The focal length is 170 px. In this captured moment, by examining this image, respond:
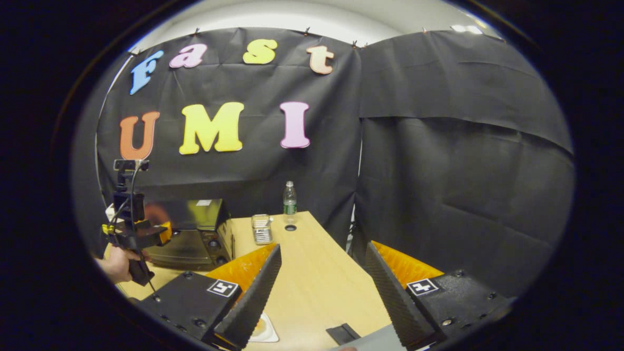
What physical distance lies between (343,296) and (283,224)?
483mm

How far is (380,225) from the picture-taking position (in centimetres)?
101.1

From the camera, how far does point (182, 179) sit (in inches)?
28.65

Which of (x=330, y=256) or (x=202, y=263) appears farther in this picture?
(x=330, y=256)

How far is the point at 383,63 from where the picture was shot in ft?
2.756

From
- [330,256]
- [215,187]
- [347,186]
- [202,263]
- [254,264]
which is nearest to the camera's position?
[254,264]

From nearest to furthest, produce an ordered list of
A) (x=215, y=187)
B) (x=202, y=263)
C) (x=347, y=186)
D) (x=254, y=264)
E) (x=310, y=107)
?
(x=254, y=264), (x=202, y=263), (x=215, y=187), (x=310, y=107), (x=347, y=186)

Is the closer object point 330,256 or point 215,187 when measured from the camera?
point 330,256

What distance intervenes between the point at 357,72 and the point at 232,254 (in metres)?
1.474

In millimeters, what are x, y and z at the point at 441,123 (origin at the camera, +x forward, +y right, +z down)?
(597, 612, -292)

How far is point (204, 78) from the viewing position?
26.02 inches

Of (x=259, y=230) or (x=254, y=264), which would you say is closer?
(x=254, y=264)

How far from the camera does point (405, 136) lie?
816 mm

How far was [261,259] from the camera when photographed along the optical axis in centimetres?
11.3

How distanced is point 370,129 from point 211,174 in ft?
3.401

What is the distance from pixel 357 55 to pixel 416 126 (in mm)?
888

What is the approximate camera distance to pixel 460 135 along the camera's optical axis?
51.7cm

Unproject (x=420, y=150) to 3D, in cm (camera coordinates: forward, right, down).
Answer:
(73.3, 55.1, -14.9)

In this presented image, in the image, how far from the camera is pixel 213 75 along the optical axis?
68.0cm

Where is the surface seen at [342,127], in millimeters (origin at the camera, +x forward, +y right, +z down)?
(1102, 204, -367)

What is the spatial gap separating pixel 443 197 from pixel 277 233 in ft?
2.582

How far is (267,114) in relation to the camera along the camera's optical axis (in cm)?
89.5

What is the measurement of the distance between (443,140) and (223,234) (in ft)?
3.218
